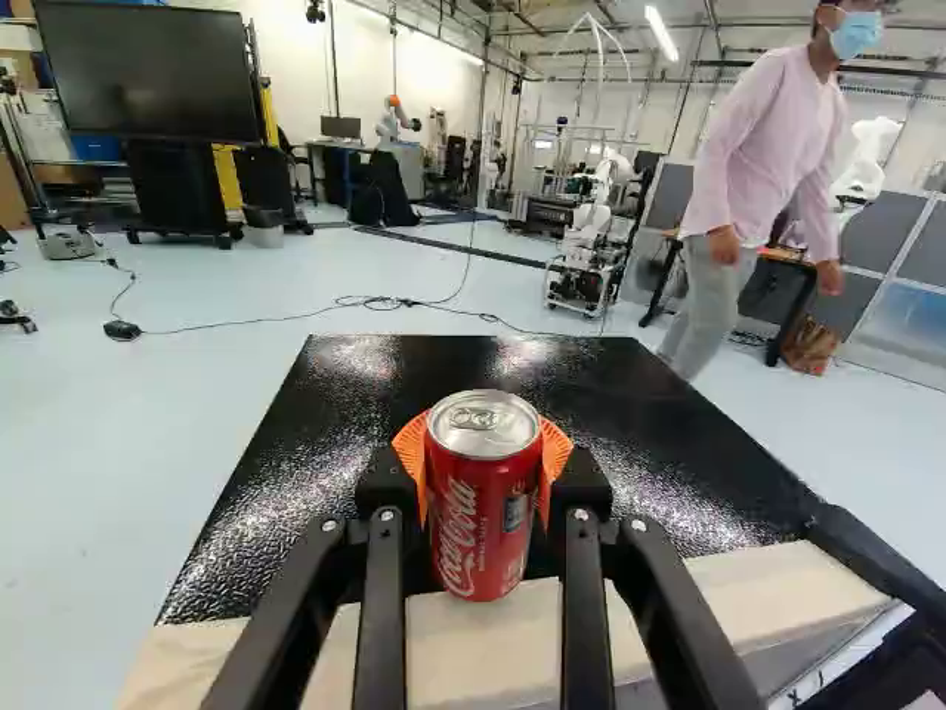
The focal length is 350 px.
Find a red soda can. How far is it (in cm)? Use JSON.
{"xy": [485, 503], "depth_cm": 16.2}
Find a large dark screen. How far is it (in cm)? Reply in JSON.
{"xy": [141, 76], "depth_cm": 255.1}
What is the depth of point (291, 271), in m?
3.043
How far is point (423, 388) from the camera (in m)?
0.402
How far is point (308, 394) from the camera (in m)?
0.369
